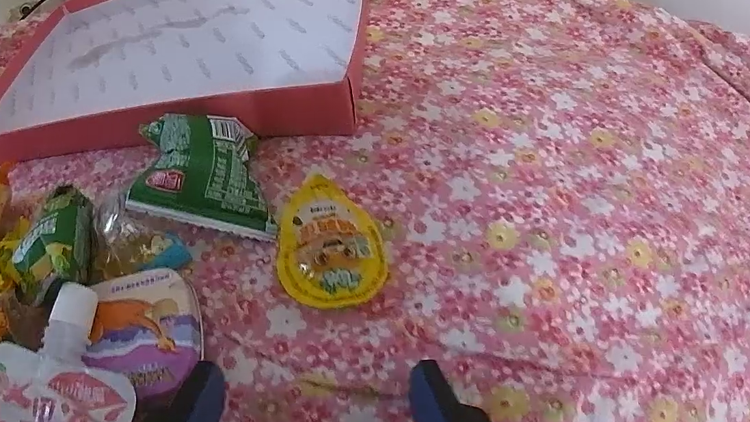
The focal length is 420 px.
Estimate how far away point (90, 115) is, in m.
0.182
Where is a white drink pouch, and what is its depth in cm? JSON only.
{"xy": [37, 417], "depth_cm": 9.7}
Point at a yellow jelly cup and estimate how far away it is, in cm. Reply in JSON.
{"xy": [328, 249], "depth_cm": 14.0}
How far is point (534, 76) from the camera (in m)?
0.190
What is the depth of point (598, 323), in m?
0.124
